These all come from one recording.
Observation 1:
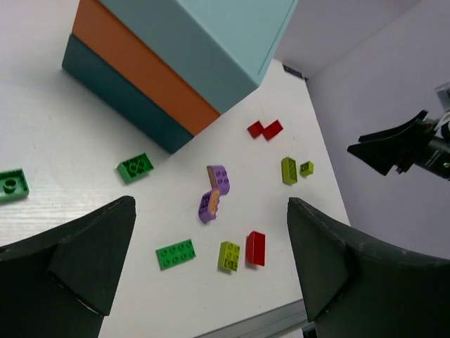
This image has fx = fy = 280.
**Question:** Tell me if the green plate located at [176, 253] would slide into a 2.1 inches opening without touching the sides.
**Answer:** Yes.

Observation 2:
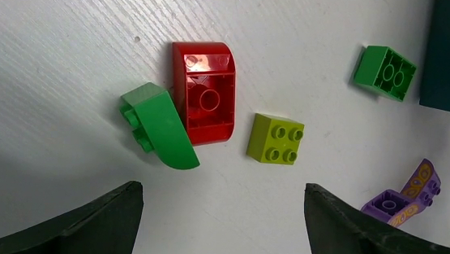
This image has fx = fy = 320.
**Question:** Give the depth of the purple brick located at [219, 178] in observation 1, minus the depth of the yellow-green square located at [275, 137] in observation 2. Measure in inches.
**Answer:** 12.9 inches.

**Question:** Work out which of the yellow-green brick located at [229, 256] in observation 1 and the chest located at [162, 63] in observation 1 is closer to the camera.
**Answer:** The chest.

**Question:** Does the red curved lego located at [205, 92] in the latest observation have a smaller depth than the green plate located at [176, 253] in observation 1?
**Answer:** Yes.

